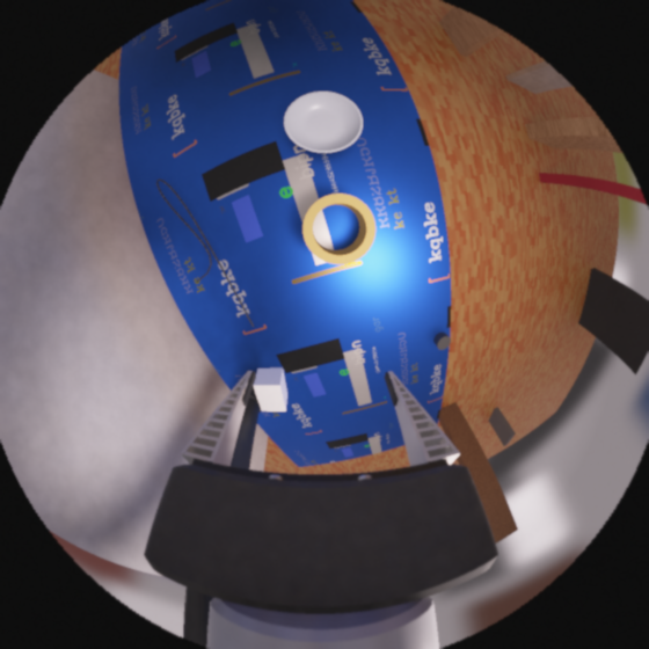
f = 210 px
Seen from the camera, the surface at (542, 311) lies at a depth of 45.5 inches.
In this photo, of the bowl at (323, 122) and the surface at (480, 260), the more distant one is the surface at (480, 260).
The range from the camera to the cylinder at (442, 341) is 16.4 inches.
Ranking the box at (271, 389) and the surface at (472, 301) by depth, the farther comes out as the surface at (472, 301).
From where the picture was taken, the surface at (391, 291) is about 14.9 inches away.
The surface at (510, 313) appears at a camera distance of 45.0 inches.
distance from the surface at (542, 311) to the bowl at (323, 122) is roughly 83.4 inches
